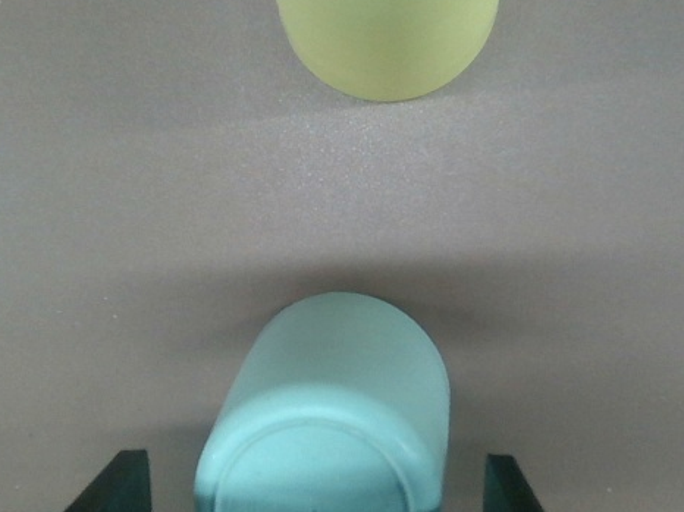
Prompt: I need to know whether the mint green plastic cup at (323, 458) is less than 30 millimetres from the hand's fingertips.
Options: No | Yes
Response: No

